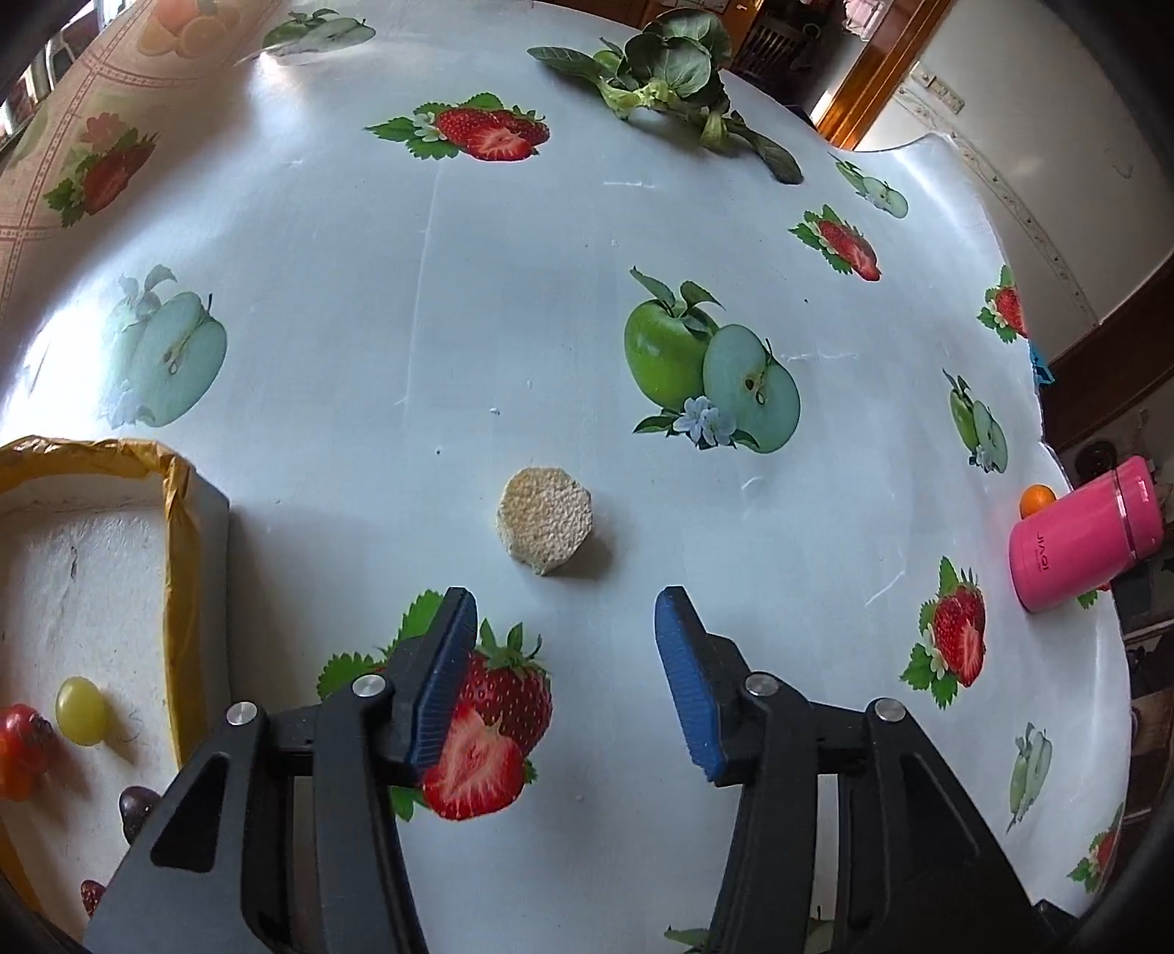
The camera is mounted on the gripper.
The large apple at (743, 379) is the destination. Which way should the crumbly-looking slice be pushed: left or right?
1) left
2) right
2

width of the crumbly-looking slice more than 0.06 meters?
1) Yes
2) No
2

